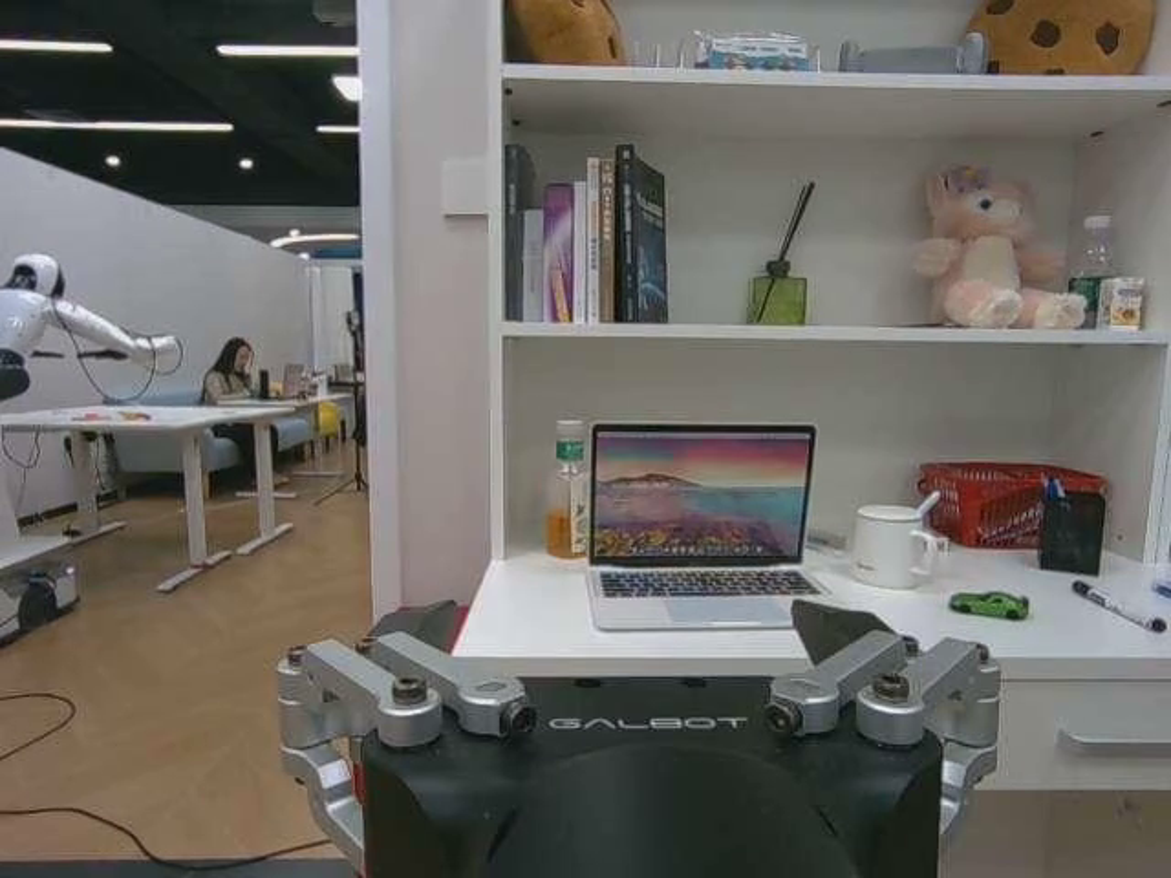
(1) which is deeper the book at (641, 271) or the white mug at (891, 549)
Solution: The book.
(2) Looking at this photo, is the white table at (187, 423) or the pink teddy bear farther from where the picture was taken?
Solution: The white table.
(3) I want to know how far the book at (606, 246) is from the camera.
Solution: 100cm.
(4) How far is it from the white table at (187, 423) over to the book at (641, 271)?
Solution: 270cm.
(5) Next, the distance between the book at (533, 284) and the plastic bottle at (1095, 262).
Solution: 83cm.
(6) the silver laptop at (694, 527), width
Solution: 28cm.
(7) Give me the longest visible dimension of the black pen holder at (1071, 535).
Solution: 11cm.
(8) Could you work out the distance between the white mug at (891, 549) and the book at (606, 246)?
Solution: 55cm.
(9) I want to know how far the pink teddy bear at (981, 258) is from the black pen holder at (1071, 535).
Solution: 43cm.
